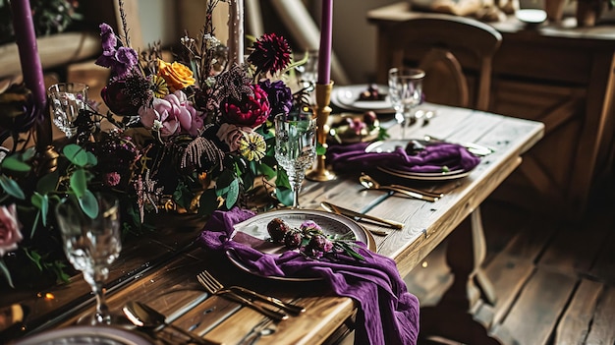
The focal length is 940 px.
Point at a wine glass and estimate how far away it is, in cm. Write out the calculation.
Location: (91, 246)
Edges: (94, 195), (101, 323)
Size in the image = √((101 - 94)² + (323 - 195)²) = 128 px
Actual size ≈ 19.7 cm
Distance = focal length × actual size / size in the image = 940 × 19.7 / 128 = 144.7 cm
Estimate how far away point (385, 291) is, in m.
1.596
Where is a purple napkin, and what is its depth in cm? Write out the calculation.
Location: (402, 158)
Edges: (327, 158), (478, 158)
Size in the image = 478 - 327 = 151 px
Actual size ≈ 32.6 cm
Distance = focal length × actual size / size in the image = 940 × 32.6 / 151 = 202.9 cm
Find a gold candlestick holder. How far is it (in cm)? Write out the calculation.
Location: (321, 133)
Edges: (319, 180), (323, 84)
Size in the image = √((323 - 319)² + (180 - 84)²) = 96 px
Actual size ≈ 20.2 cm
Distance = focal length × actual size / size in the image = 940 × 20.2 / 96 = 197.8 cm
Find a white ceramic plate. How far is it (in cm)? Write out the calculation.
Location: (295, 221)
Edges: (226, 253), (360, 225)
Size in the image = √((360 - 226)² + (253 - 225)²) = 137 px
Actual size ≈ 24.9 cm
Distance = focal length × actual size / size in the image = 940 × 24.9 / 137 = 170.8 cm
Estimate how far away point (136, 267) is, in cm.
163.2
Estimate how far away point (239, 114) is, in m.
1.671
